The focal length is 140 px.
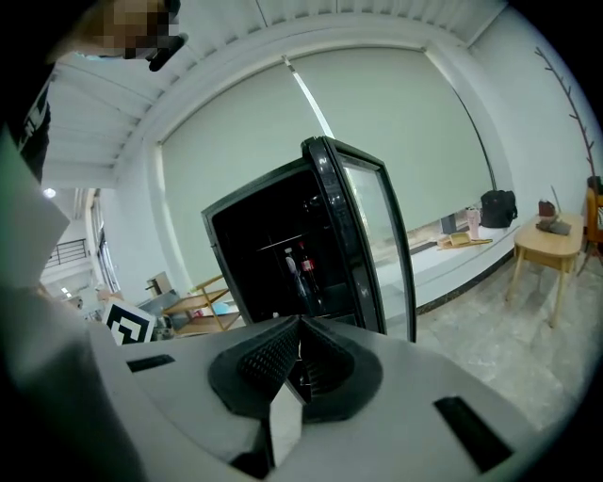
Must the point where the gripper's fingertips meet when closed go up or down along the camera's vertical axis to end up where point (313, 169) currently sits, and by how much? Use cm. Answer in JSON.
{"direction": "up", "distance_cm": 21.6}

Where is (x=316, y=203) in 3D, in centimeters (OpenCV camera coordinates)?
(3.6, -10.0, 34.8)

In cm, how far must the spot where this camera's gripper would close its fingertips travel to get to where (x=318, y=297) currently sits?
55.8

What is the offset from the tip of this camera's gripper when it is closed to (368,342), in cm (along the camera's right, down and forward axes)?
(4.3, 0.1, -4.3)

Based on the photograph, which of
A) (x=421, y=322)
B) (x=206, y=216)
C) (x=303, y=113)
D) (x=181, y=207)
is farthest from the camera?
(x=181, y=207)

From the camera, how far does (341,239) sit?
0.877 feet

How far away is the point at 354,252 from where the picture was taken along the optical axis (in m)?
0.263

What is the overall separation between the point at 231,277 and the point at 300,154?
3.221 feet

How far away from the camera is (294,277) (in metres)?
0.641

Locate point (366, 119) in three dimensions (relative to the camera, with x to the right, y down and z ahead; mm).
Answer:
(515, -982, 844)

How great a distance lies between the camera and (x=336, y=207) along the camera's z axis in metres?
0.257

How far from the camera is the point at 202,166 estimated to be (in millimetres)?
1077

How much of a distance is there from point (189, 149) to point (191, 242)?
975 millimetres

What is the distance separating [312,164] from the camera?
0.282 metres

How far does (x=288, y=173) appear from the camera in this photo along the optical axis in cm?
31.1

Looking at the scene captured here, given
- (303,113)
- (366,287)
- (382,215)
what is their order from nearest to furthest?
(366,287)
(382,215)
(303,113)

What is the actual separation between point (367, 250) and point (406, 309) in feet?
1.707

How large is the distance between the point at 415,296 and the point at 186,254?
1.874 meters

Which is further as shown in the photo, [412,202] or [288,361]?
[412,202]

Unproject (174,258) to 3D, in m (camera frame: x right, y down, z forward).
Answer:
(-1.316, 0.157, 1.173)

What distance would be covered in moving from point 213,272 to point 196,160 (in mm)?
1118

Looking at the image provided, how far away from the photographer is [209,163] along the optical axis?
1063 millimetres

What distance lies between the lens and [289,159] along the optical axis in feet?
3.222

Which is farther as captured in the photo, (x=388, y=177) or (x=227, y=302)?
(x=227, y=302)

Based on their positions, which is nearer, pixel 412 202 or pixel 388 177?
pixel 388 177

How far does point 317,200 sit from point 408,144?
1.165m

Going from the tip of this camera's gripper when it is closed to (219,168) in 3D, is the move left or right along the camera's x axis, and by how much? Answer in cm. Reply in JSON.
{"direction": "left", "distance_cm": 72.1}
